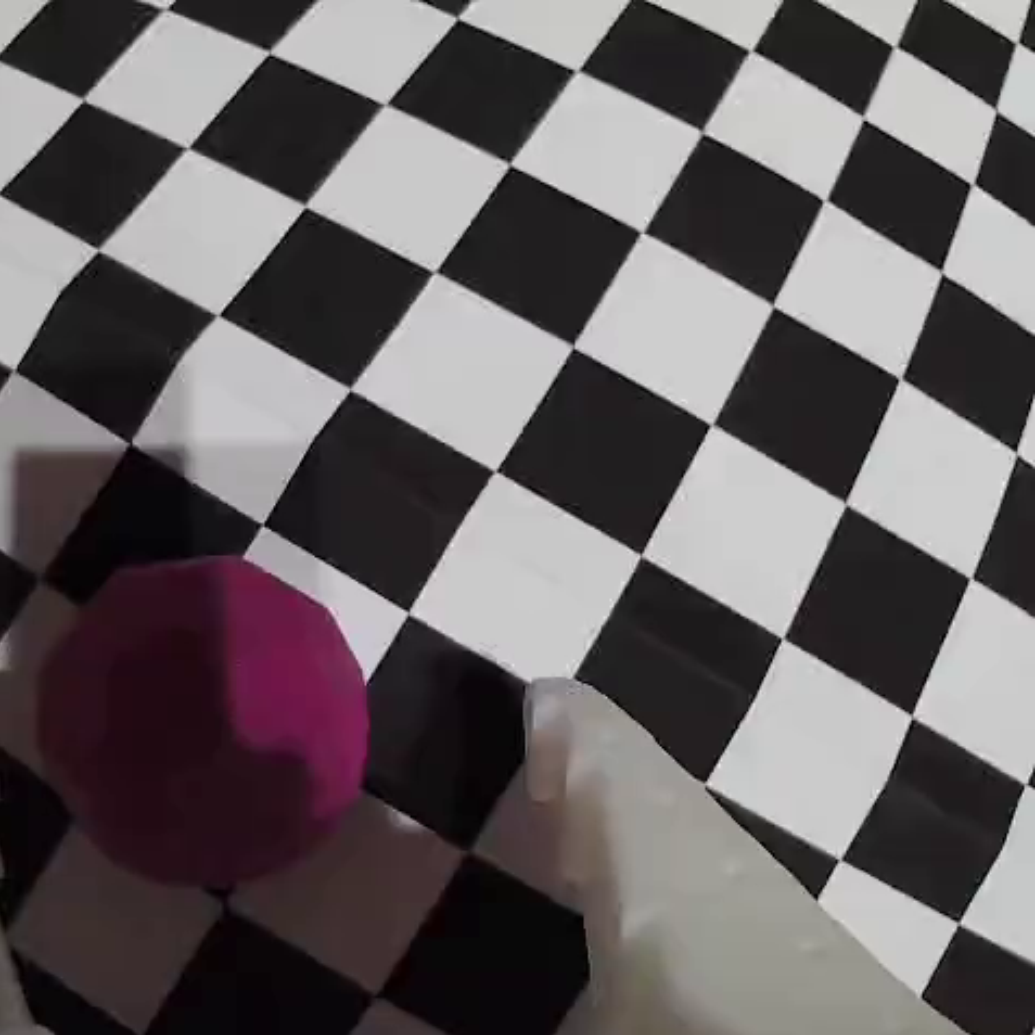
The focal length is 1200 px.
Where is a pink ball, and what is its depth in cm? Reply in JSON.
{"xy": [202, 717], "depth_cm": 10.5}
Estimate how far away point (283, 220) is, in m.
0.153
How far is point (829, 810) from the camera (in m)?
0.131
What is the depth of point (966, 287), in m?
0.152
